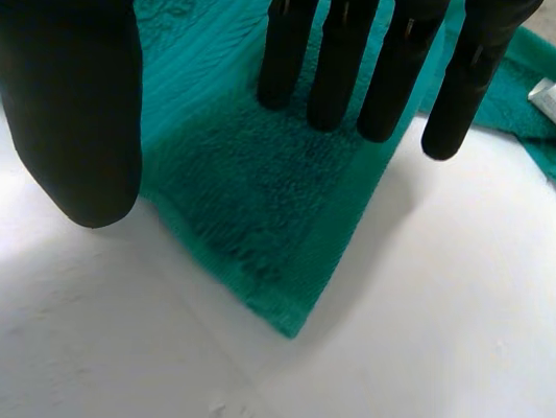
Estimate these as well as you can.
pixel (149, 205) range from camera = 5 inches
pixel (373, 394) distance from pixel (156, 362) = 2 inches
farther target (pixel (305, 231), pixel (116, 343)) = Pixel (305, 231)
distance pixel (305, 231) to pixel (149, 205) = 2 inches
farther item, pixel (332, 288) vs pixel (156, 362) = Pixel (332, 288)
